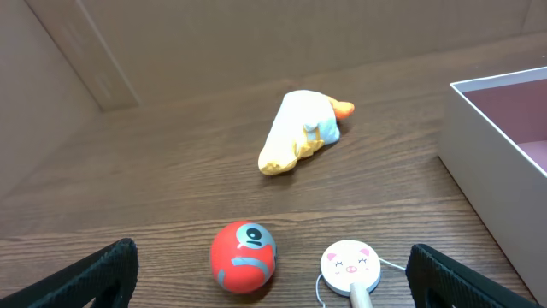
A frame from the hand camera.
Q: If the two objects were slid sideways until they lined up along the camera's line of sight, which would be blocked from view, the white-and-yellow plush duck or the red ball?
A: the white-and-yellow plush duck
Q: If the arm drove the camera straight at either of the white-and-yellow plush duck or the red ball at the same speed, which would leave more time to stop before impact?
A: the white-and-yellow plush duck
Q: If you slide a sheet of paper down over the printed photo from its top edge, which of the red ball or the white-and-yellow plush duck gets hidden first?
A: the white-and-yellow plush duck
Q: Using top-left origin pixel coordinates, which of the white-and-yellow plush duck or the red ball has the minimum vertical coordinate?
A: the white-and-yellow plush duck
